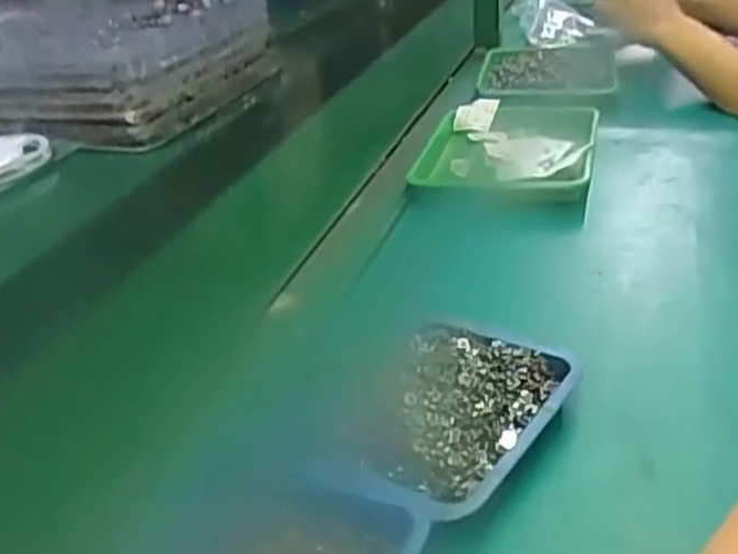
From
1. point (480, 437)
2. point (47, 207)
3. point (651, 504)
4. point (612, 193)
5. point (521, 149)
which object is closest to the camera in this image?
point (480, 437)

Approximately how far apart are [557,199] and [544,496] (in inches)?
12.74

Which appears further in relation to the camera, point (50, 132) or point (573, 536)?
point (50, 132)

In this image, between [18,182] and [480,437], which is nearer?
[480,437]

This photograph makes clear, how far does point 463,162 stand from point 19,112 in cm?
59.0

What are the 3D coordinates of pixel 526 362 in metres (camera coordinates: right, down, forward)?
(0.091, 0.050, 0.455)

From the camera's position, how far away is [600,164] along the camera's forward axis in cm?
77.4

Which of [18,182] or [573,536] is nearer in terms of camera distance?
[573,536]

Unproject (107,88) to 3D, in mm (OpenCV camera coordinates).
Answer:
(-314, -227, 924)

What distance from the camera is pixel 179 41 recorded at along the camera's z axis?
3.387 ft

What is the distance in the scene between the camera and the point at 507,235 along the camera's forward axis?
648 millimetres

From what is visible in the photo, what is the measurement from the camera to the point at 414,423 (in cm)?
40.8

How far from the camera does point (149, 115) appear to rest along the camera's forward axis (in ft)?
3.113

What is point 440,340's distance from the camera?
0.478 meters

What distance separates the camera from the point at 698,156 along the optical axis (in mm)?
768

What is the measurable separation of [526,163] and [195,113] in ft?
1.573

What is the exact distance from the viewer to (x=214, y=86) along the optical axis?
44.14 inches

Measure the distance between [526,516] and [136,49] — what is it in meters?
0.837

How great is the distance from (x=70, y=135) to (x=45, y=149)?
0.053 m

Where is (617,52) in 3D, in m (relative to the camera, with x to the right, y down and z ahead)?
(0.364, -0.328, 1.155)

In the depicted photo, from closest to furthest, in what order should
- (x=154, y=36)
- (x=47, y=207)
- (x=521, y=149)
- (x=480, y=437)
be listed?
(x=480, y=437) < (x=521, y=149) < (x=47, y=207) < (x=154, y=36)

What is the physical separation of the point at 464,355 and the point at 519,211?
258mm

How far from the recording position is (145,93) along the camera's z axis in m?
0.946
